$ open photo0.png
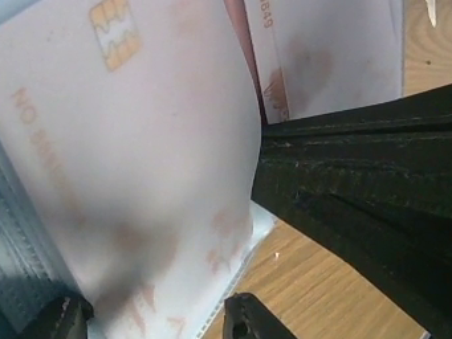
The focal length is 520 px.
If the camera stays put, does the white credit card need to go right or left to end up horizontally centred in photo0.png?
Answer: right
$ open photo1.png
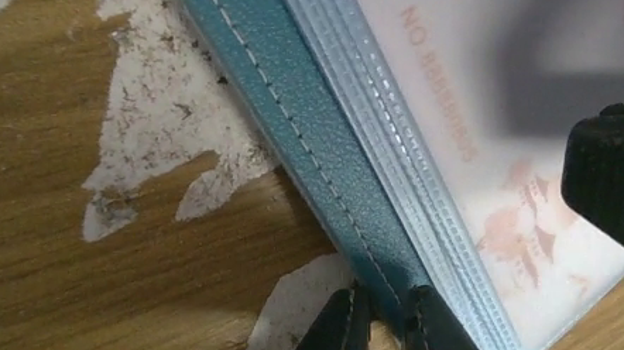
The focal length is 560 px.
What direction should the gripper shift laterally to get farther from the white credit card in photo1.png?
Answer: left
